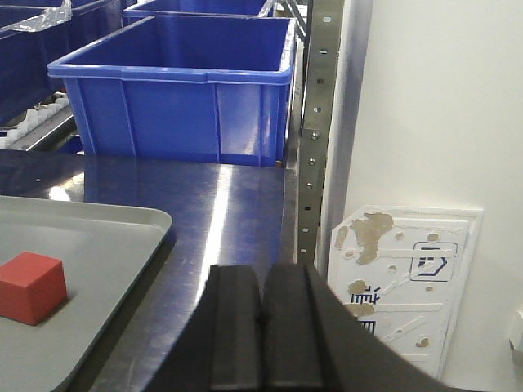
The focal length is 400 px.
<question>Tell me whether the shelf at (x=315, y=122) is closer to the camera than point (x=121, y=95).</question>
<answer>no</answer>
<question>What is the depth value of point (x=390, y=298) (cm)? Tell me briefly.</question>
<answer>In this image, the depth of point (x=390, y=298) is roughly 95.4cm.</answer>
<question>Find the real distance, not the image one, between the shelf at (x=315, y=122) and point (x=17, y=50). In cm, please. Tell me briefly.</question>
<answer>From the shelf at (x=315, y=122) to point (x=17, y=50) it is 62.0cm.</answer>
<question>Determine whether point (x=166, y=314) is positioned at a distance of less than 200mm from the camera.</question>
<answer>no</answer>
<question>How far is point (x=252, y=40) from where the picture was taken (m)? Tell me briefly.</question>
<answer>The camera is separated from point (x=252, y=40) by 1.008m.</answer>
